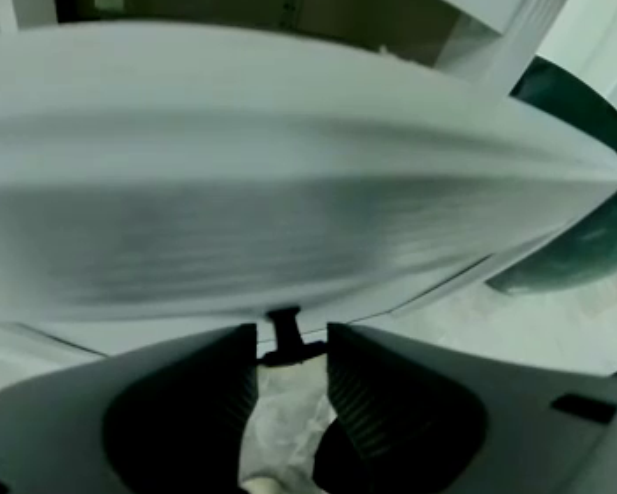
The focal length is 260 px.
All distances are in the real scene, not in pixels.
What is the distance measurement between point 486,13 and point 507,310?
1094 mm

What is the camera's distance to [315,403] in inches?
22.66

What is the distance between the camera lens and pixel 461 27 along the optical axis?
14.3 centimetres

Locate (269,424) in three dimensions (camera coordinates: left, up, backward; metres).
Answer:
(0.077, -0.380, -0.526)

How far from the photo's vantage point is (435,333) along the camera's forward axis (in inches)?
29.63

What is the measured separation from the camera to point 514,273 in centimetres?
81.2

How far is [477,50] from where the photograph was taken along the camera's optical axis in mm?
141

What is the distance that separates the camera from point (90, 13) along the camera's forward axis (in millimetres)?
261

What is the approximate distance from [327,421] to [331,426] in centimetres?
1.6

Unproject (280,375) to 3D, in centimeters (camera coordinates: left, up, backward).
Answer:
(6.1, -29.4, -59.0)

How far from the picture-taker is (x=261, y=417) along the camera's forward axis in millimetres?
529

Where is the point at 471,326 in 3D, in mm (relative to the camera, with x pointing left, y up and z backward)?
(-532, -274, -807)

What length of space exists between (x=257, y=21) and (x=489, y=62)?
1.385 feet

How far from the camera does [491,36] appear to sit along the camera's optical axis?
12.6cm

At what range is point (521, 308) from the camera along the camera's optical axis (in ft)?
3.055
